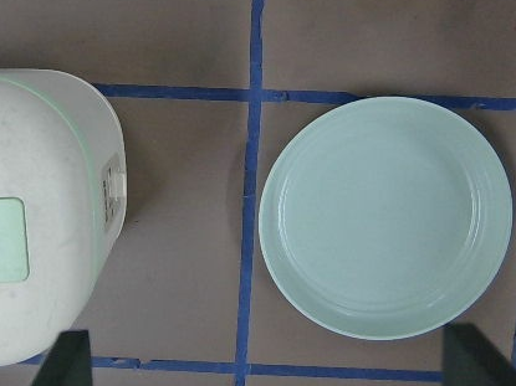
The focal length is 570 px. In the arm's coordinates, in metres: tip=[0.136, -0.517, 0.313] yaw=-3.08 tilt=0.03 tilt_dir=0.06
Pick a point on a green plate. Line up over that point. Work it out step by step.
Green plate: at (387, 207)
Spot straight below the gripper: (246, 164)
Gap right in the picture ≈ 0.116 m
Gap up in the picture ≈ -0.037 m
Picture right, in the arm's axes = (cos(yaw), sin(yaw)) = (cos(-3.08), sin(-3.08)) = (-0.998, -0.062)
Picture up, in the arm's axes = (-sin(yaw), cos(yaw)) = (0.062, -0.998)
Move = gap right × picture right + gap up × picture up = 0.116 × (-0.998, -0.062) + (-0.037) × (0.062, -0.998) = (-0.118, 0.030) m
Goal = tip + move = (0.136, -0.517) + (-0.118, 0.030) = (0.018, -0.487) m
Distance to move = √((-0.118)² + 0.030²) = 0.122 m
Lined up already (within 0.02 m)? 0.122 ≥ 0.02, so no
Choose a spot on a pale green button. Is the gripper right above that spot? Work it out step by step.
Pale green button: at (0, 226)
Spot straight below the gripper: (246, 164)
Gap right in the picture ≈ -0.129 m
Gap up in the picture ≈ -0.001 m
Picture right, in the arm's axes = (cos(yaw), sin(yaw)) = (cos(-3.08), sin(-3.08)) = (-0.998, -0.062)
Picture up, in the arm's axes = (-sin(yaw), cos(yaw)) = (0.062, -0.998)
Move = gap right × picture right + gap up × picture up = -0.129 × (-0.998, -0.062) + (-0.001) × (0.062, -0.998) = (0.129, 0.009) m
Goal = tip + move = (0.136, -0.517) + (0.129, 0.009) = (0.265, -0.508) m
Distance to move = √(0.129² + 0.009²) = 0.129 m
Lined up (within 0.02 m)? 0.129 ≥ 0.02, so no
